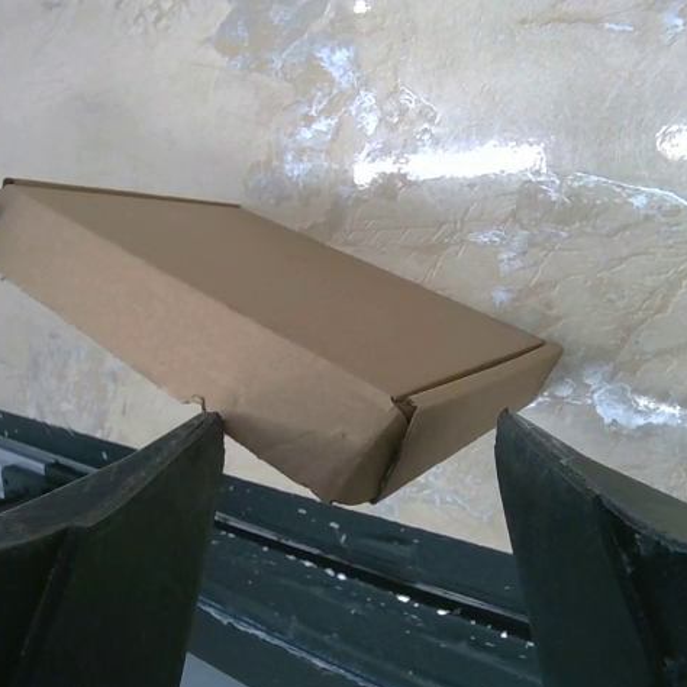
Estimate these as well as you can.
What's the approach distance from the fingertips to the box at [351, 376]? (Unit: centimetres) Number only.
0.7
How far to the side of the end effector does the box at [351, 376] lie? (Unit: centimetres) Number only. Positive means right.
-0.2
